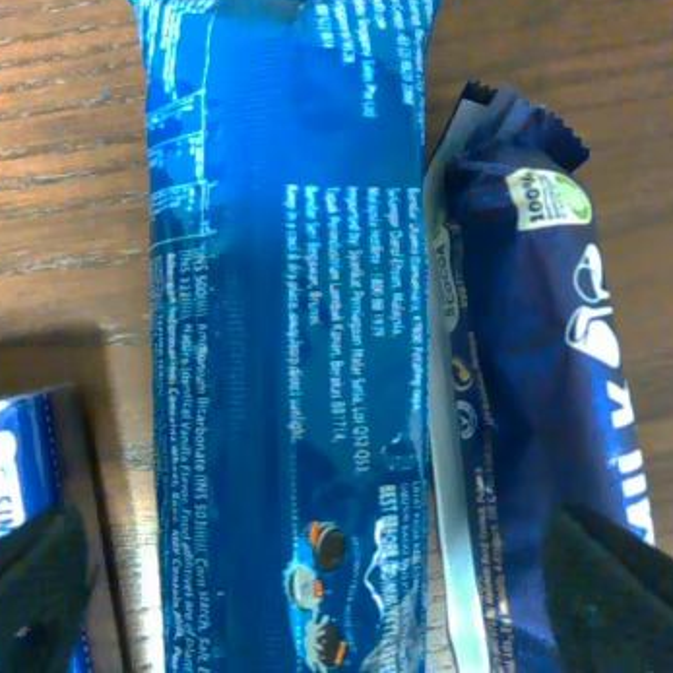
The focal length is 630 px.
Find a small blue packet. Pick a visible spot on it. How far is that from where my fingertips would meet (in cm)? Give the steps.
Where the fingertips would meet: at (305, 552), depth ≈ 9.5 cm
Small blue packet: at (284, 63), depth ≈ 9.8 cm
Ahead = object depth - fingertip depth = 9.8 - 9.5 = 0.3 cm
Right of the fingertips ≈ -0.3 cm
Down from the fingertips ≈ -7.5 cm
Total distance = sqrt(ahead^2 + right^2 + down^2) = sqrt(0.3^2 + (-0.3)^2 + (-7.5)^2) = 7.5 cm
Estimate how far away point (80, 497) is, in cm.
12.1
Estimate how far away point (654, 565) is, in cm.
7.0
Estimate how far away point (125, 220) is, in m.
0.132
